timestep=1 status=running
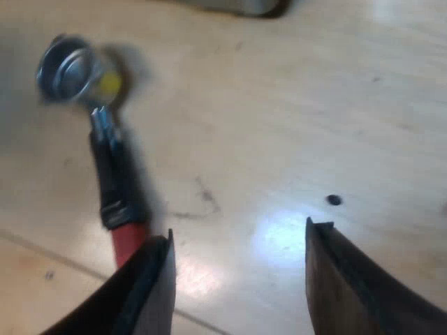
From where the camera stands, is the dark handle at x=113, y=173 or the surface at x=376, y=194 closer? the surface at x=376, y=194
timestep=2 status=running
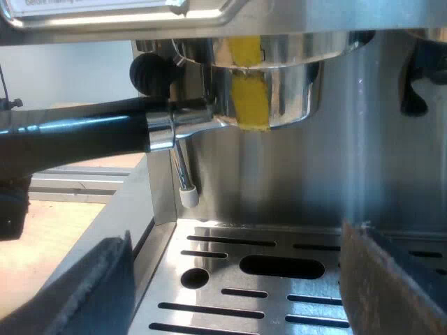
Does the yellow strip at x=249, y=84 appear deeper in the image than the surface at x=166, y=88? no
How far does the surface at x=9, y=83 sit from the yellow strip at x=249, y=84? 70.2 centimeters
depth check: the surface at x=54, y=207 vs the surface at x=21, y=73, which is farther the surface at x=21, y=73
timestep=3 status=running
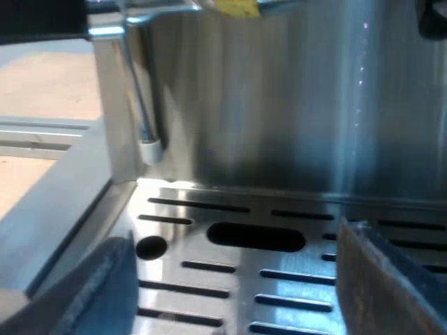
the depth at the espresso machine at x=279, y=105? 24.3 centimeters
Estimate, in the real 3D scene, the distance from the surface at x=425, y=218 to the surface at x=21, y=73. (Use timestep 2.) 70.2 centimeters
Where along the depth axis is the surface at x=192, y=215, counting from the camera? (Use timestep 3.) 25.9 centimeters
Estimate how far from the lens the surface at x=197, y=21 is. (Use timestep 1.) 34.8 centimeters
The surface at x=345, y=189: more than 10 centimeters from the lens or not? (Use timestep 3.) yes
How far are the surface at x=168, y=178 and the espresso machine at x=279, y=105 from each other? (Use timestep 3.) 9.2 centimeters
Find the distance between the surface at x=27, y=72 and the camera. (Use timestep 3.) 61.8 centimeters
